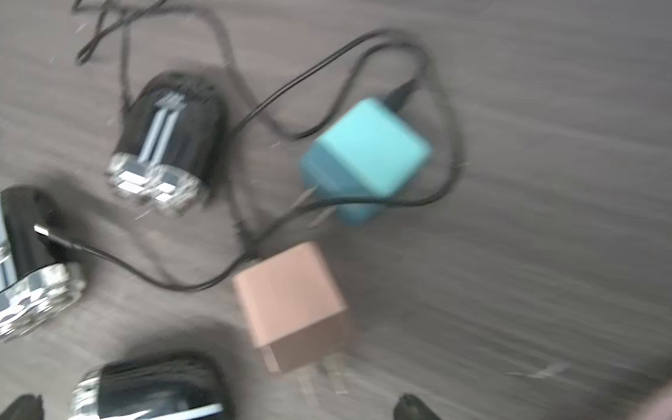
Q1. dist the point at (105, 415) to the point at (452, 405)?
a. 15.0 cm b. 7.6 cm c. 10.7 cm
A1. a

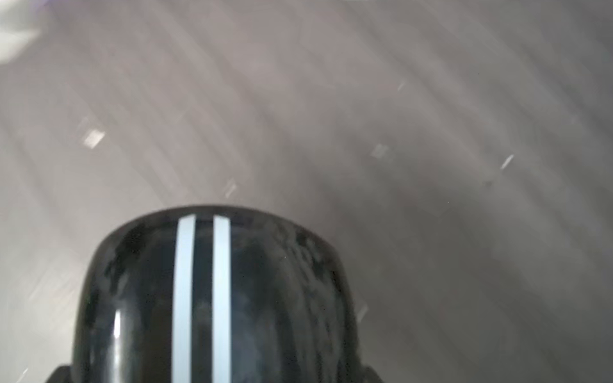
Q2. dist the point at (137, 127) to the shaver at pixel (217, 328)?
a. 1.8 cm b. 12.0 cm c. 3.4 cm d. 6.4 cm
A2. b

